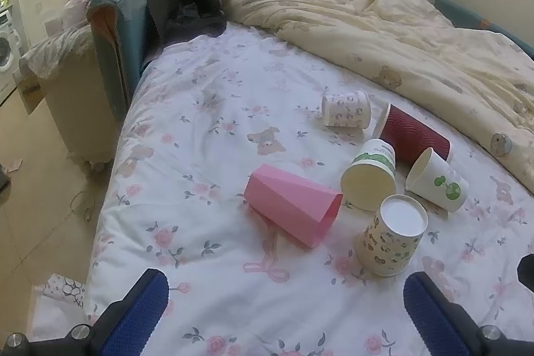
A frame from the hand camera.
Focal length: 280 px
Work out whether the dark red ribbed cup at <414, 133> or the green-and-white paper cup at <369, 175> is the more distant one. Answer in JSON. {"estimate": "dark red ribbed cup"}
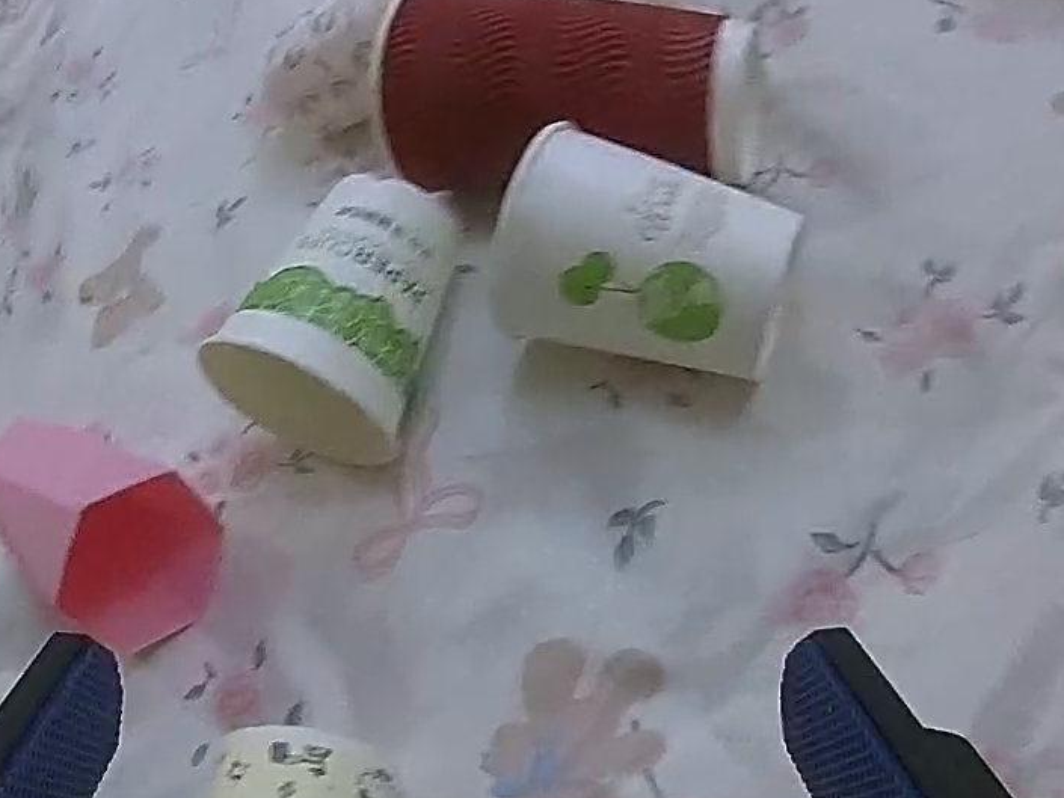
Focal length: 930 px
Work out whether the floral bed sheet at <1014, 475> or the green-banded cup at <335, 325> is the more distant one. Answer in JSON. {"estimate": "green-banded cup"}
